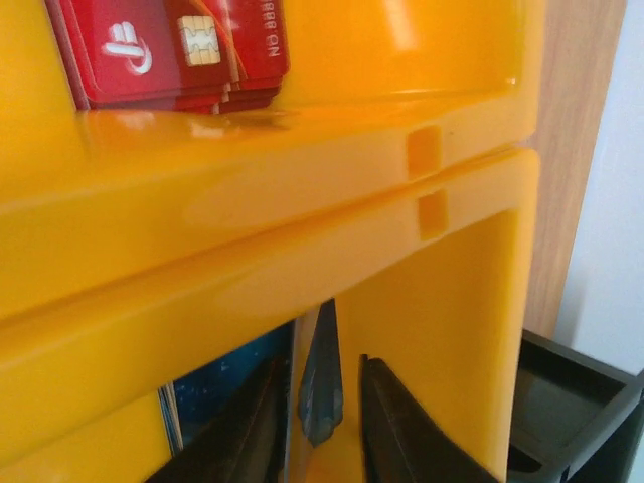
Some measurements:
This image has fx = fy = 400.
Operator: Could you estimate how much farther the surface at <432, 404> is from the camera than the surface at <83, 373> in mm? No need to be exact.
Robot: 68 millimetres.
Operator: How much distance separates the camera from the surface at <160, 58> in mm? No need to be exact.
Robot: Depth: 92 millimetres.
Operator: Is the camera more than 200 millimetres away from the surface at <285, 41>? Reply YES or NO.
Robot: NO
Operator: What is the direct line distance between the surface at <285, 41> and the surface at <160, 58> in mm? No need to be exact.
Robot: ~36 millimetres
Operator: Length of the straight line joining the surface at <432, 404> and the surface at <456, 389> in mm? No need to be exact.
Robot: Around 9 millimetres, point to point.
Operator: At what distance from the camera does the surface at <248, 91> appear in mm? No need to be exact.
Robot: Maybe 110 millimetres.
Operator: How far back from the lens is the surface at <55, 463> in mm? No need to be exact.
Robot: 106 millimetres, roughly.
